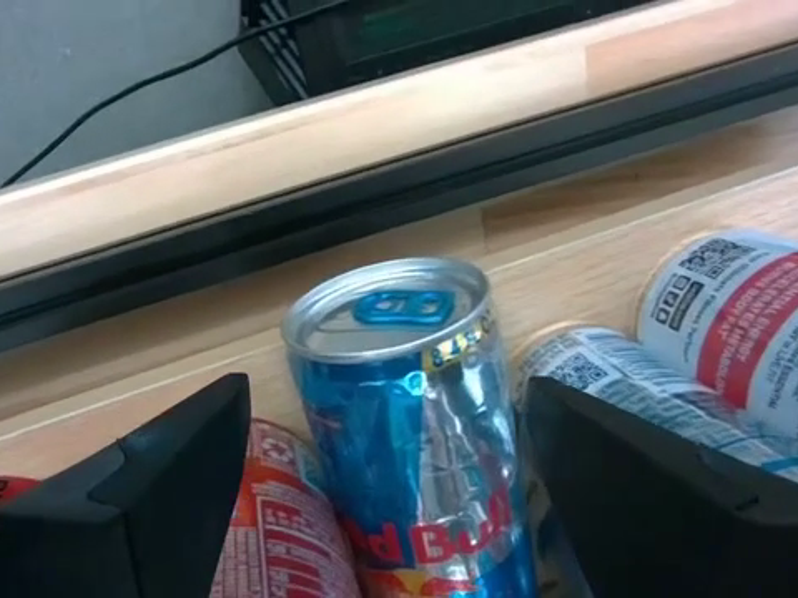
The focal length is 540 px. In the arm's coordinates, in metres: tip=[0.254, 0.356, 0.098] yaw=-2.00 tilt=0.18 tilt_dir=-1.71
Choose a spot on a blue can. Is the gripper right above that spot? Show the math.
Blue can: at (411, 434)
Spot straight below the gripper: (382, 384)
Gap right in the picture ≈ 0.007 m
Gap up in the picture ≈ -0.013 m
Picture right, in the arm's axes = (cos(yaw), sin(yaw)) = (cos(-2.00), sin(-2.00)) = (-0.416, -0.909)
Picture up, in the arm's axes = (-sin(yaw), cos(yaw)) = (0.909, -0.416)
Move = gap right × picture right + gap up × picture up = 0.007 × (-0.416, -0.909) + (-0.013) × (0.909, -0.416) = (-0.015, -0.001) m
Goal = tip + move = (0.254, 0.356) + (-0.015, -0.001) = (0.239, 0.355) m
Length of the move = √((-0.015)² + (-0.001)²) = 0.015 m
Lined up (within 0.02 m)? 0.015 < 0.02, so yes
